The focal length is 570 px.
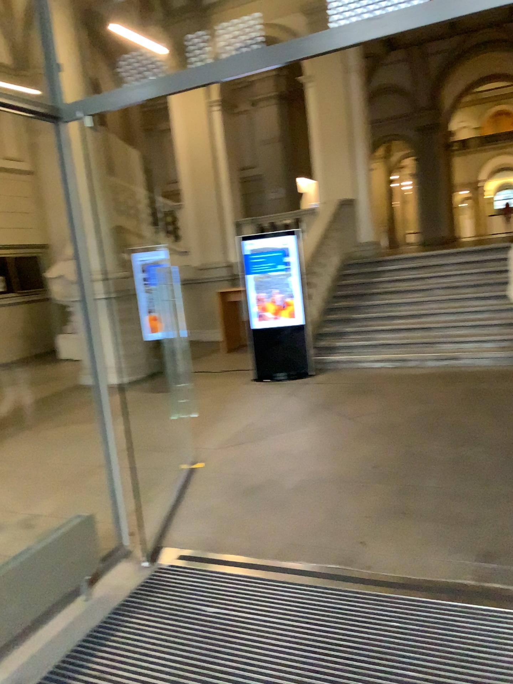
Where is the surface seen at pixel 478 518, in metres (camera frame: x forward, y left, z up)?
(3.04, -1.18, -0.95)

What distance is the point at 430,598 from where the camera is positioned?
2412mm

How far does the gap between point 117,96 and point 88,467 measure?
2.88 metres

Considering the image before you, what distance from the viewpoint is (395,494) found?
343 centimetres

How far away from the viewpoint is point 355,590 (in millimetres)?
2523

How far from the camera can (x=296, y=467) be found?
4059mm

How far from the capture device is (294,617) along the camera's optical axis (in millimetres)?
2379

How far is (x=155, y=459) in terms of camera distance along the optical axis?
453 centimetres

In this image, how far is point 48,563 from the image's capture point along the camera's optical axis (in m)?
2.46

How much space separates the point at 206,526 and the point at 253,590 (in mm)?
748

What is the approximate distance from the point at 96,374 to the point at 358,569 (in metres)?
1.62

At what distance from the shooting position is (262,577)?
2.70 metres

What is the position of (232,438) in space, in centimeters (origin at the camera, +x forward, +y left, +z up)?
(490, 22, -85)

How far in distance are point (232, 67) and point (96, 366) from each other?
158 centimetres

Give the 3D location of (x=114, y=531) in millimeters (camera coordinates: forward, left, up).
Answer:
(3178, 797, -1071)

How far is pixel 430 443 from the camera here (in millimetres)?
4199

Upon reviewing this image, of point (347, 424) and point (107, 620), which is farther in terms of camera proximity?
point (347, 424)

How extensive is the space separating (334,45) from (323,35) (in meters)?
0.06

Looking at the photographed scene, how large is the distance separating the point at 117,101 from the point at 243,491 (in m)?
2.43
